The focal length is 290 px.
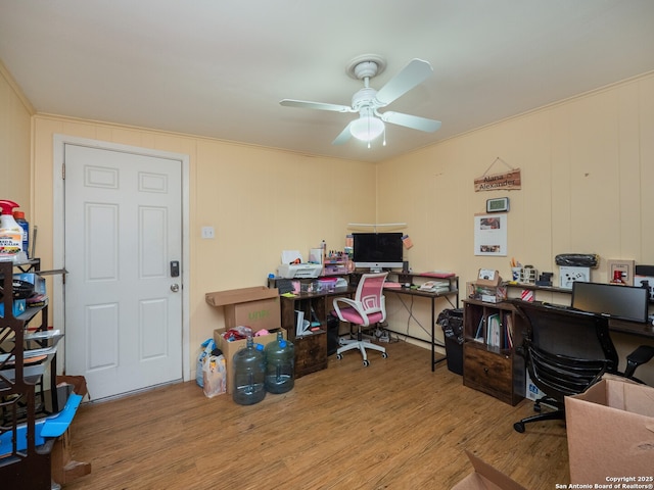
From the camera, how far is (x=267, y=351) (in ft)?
9.02

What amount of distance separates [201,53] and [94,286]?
211 centimetres

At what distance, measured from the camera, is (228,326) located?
9.62ft

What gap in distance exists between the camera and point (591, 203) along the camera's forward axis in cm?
227

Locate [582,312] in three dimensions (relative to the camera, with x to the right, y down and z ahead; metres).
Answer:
(1.49, 0.40, 1.71)

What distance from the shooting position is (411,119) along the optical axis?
1.89m

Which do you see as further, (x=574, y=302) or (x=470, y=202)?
(x=470, y=202)

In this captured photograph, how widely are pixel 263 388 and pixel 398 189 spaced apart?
2.82 metres

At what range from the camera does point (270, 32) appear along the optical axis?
1.52 metres

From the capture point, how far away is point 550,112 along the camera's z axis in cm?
244

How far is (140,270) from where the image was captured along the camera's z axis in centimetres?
270

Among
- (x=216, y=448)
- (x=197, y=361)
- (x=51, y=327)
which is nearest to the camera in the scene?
(x=216, y=448)

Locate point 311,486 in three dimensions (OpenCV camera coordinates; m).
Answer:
(-0.09, 1.33, 1.61)

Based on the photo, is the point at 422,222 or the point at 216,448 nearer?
the point at 216,448

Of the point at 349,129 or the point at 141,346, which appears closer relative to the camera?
the point at 349,129

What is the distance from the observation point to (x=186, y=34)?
5.01ft

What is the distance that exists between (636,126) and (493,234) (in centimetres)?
122

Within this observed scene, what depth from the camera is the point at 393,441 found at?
1964 millimetres

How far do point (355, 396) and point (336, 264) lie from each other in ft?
4.93

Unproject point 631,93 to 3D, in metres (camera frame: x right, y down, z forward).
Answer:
(2.13, -1.06, 2.05)

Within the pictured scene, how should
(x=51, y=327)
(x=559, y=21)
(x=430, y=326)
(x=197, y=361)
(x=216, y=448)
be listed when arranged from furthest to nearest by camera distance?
(x=430, y=326) → (x=197, y=361) → (x=51, y=327) → (x=216, y=448) → (x=559, y=21)

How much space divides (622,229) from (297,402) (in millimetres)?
2802

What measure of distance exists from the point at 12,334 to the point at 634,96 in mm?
4655
